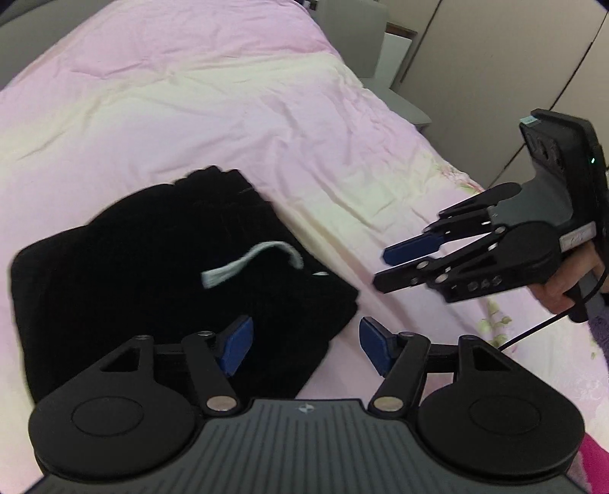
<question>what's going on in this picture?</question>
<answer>a black piece of clothing with a white cord lies on a pale pink and yellow sheet, with a gripper in front of it and another one held by a person on the right.</answer>
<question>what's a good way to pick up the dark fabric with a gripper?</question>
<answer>pinch a loose fold, lift gently</answer>
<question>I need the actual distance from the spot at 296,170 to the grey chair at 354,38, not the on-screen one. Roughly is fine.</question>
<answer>102 cm</answer>
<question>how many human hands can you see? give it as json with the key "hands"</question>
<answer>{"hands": 1}</answer>
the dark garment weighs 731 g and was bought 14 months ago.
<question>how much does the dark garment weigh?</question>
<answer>it weighs 731 g.</answer>
